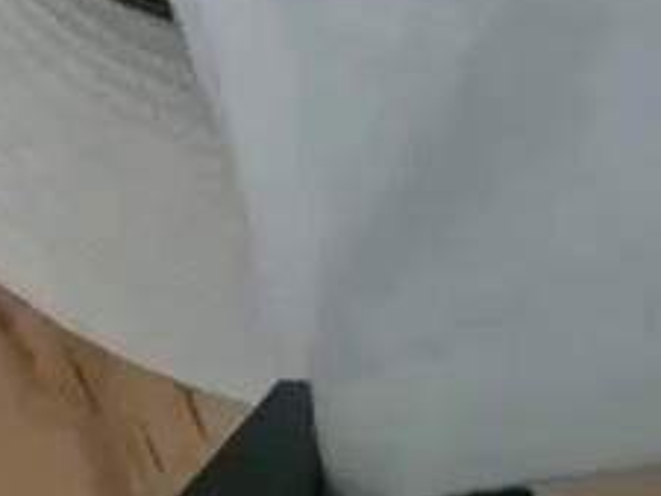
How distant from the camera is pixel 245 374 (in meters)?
0.202

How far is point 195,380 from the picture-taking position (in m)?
0.205

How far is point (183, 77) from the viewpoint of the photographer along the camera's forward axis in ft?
0.658

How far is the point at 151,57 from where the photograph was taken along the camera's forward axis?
0.662 feet

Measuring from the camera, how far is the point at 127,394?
0.687 feet

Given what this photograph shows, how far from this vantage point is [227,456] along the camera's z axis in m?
0.082

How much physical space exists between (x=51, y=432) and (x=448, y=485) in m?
0.158

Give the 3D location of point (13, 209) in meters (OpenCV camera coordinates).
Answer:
(-0.073, -0.009, 0.214)

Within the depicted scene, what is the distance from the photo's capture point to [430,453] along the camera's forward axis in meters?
0.083

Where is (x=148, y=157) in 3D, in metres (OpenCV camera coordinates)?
(-0.040, -0.020, 0.204)

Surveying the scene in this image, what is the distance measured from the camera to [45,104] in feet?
0.691

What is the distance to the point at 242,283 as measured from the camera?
0.657 feet

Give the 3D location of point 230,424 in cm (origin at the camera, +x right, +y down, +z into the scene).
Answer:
(-2.2, 3.8, 20.3)
